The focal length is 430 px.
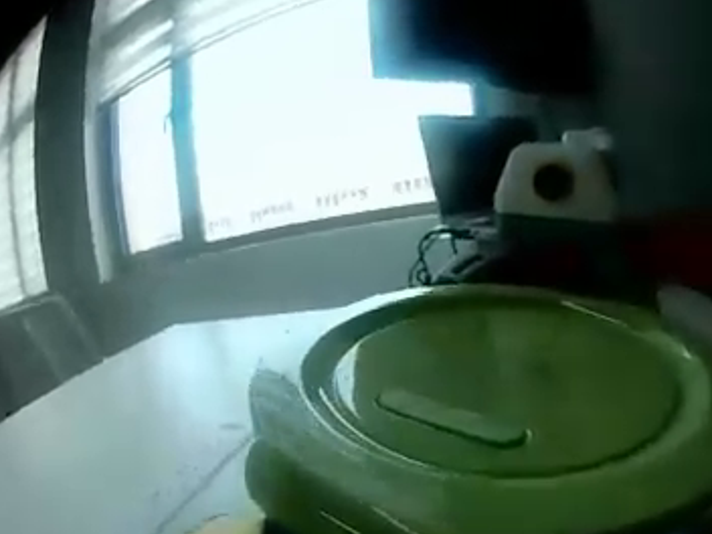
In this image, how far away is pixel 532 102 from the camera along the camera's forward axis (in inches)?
38.93

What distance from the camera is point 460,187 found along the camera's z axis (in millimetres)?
859

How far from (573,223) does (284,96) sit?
1400 mm

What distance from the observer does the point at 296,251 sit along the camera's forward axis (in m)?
1.462

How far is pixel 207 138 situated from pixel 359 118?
2.109 ft

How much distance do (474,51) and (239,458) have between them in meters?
0.816

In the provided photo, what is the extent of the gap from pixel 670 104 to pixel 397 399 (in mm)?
1162

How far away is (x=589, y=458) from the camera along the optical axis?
7.8 cm

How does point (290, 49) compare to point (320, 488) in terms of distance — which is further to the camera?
point (290, 49)

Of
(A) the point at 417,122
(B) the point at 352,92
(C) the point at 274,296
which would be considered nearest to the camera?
(A) the point at 417,122

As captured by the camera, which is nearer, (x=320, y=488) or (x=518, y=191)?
(x=320, y=488)

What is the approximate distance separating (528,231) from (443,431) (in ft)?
0.601

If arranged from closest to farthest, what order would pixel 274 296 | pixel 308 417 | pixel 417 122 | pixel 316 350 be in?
1. pixel 308 417
2. pixel 316 350
3. pixel 417 122
4. pixel 274 296

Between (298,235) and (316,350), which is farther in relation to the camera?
(298,235)

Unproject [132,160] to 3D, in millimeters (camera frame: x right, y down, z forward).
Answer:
(-1075, -516, 1777)

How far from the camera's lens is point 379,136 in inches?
52.95

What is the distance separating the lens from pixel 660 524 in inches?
2.01

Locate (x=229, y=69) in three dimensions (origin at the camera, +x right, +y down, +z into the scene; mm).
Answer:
(-533, -765, 1504)

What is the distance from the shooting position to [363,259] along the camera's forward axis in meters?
1.385

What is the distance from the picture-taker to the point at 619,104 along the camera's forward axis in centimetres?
90.8

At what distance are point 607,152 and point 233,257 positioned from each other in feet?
4.793

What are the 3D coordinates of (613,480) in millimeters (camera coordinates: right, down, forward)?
(48, 41, 64)

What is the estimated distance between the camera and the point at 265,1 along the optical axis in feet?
4.549
